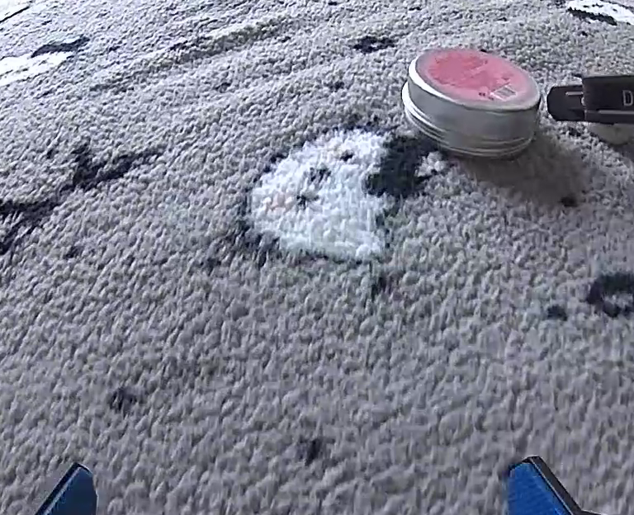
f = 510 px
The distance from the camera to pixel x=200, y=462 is fourteen centimetres.
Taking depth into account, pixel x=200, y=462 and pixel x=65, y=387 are six centimetres apart.
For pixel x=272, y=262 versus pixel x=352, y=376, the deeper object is pixel x=272, y=262.
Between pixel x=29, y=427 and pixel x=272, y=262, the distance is eleven centimetres.
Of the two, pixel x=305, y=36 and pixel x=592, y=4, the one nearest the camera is pixel x=305, y=36.
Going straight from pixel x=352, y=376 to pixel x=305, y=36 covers twenty-four centimetres.
